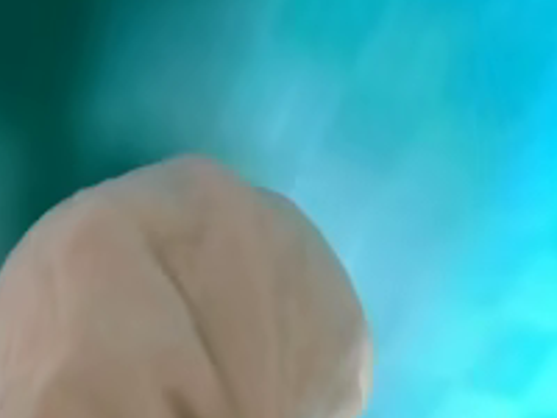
How far into the scene is the point at (132,68), counting from the camera (centimetres)? No need to be exact. Reply in plain English. -> It's 12 cm away.
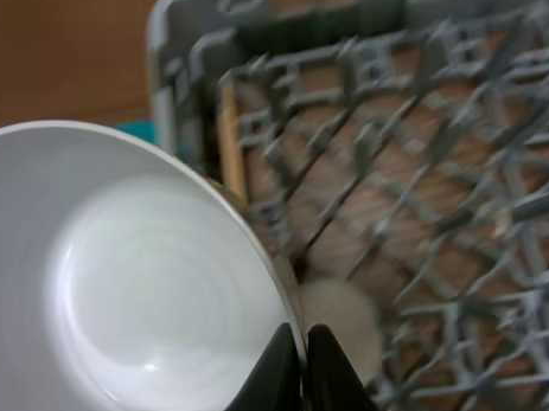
How far into the scene is the point at (453,182), counting from the camera (centimetres)? No need to be exact. Reply in plain English. -> It's 27 cm away.
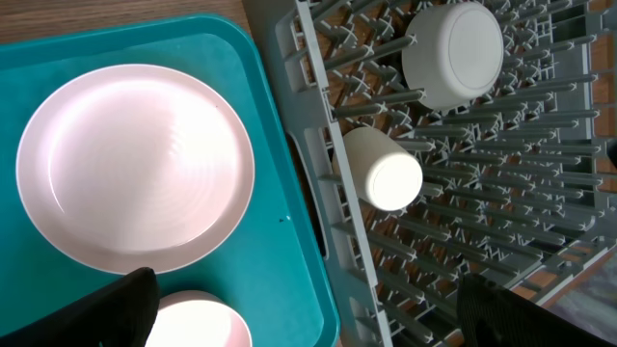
How far into the scene is the point at (576,42), counting from the camera (centimetres)? No need to be exact. Reply in plain English. -> It's 46 cm away.
